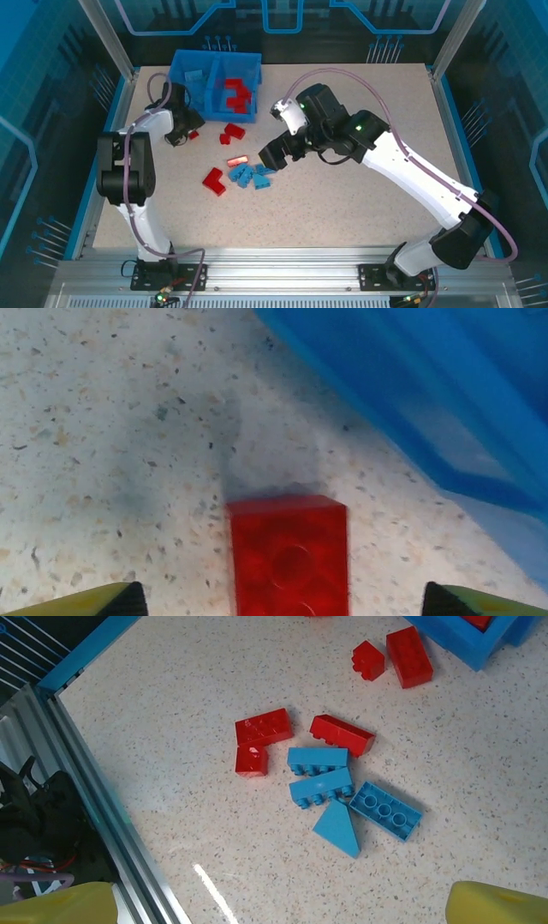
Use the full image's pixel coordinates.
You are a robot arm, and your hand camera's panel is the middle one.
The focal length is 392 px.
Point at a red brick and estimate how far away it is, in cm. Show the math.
Pixel: (289, 606)
Endpoints: (237, 596), (347, 588)
Apparent size = √((347 − 237)² + (596 − 588)²) = 110 px
Actual size ≈ 3.1 cm
Depth = focal length × actual size ÷ apparent size = 392 × 3.1 ÷ 110 = 11.0 cm
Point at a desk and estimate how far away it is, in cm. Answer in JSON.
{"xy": [59, 422], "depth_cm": 10.9}
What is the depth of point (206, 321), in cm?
11.6
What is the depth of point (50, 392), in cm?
10.8
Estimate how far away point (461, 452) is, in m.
0.09
